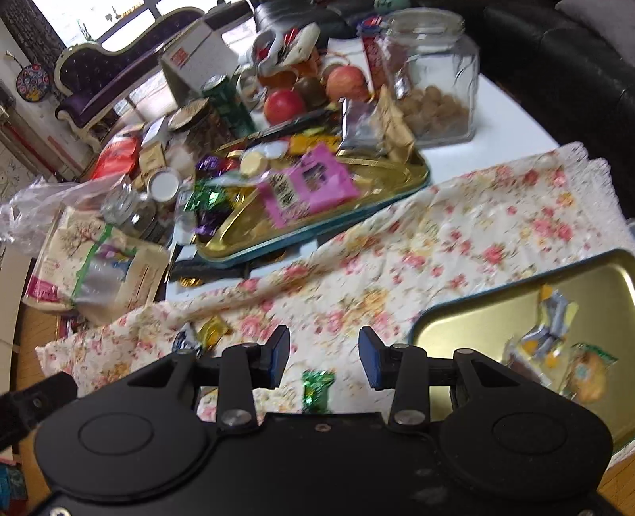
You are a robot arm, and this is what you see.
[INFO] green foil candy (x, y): column 316, row 387
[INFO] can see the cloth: yes
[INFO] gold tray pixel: column 476, row 318
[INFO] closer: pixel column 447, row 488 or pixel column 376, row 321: pixel column 447, row 488
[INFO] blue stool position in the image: not in the image
